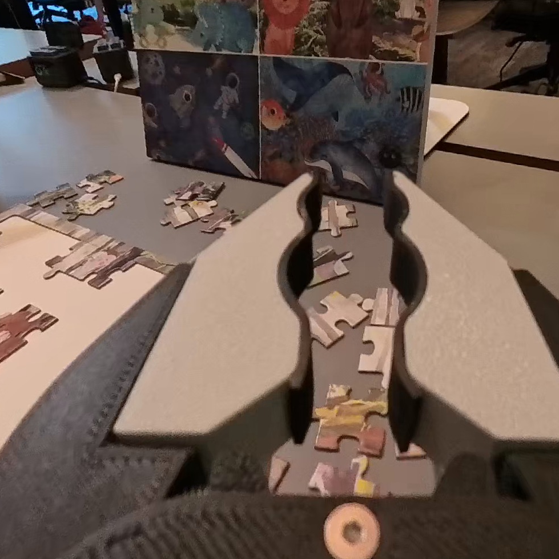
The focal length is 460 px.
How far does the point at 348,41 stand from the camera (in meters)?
0.323

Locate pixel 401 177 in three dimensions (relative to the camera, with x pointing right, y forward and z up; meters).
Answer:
(0.034, 0.121, 0.029)

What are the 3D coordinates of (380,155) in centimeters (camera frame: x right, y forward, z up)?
(8.1, 34.4, 9.9)

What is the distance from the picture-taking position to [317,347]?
0.268m

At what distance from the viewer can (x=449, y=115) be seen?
0.465 m

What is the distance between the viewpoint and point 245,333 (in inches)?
3.25

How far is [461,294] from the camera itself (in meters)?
0.083

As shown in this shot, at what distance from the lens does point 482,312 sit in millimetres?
80

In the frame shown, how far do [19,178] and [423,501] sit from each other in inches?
22.17

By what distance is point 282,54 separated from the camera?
36.2 centimetres

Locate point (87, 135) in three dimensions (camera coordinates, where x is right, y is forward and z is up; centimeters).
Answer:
(-23.1, 59.5, 18.4)

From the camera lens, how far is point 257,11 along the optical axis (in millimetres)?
361

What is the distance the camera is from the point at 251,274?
0.094 meters
